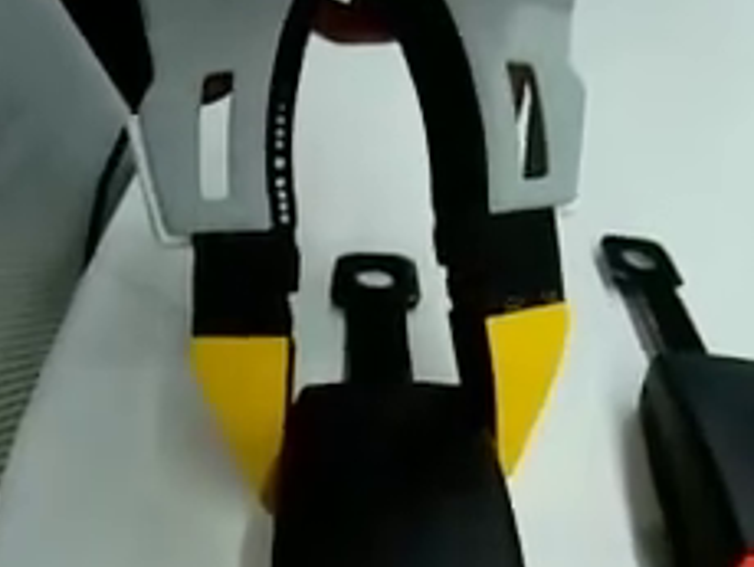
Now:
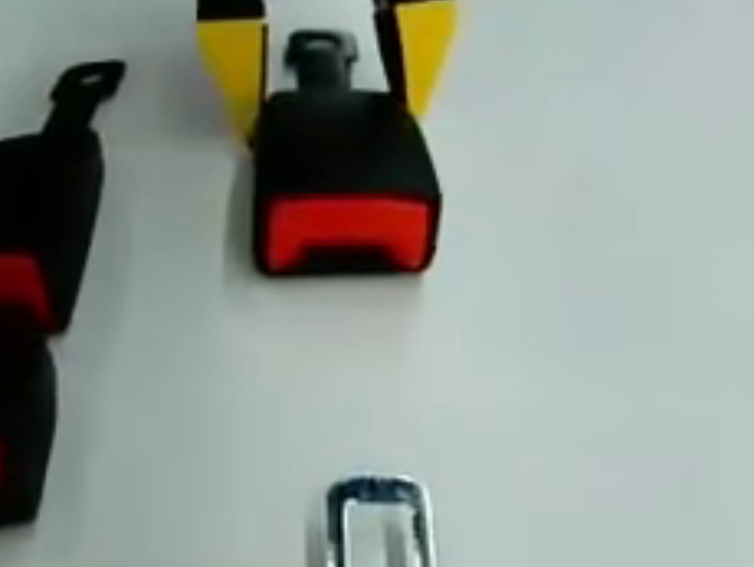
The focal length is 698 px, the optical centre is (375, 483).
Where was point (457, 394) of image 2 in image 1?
out of view
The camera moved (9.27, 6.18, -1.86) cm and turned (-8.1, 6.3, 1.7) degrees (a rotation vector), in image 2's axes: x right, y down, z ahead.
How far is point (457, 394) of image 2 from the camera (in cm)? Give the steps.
Same point in image 1: out of view, so can't triangulate
Estimated depth: about 18.6 cm
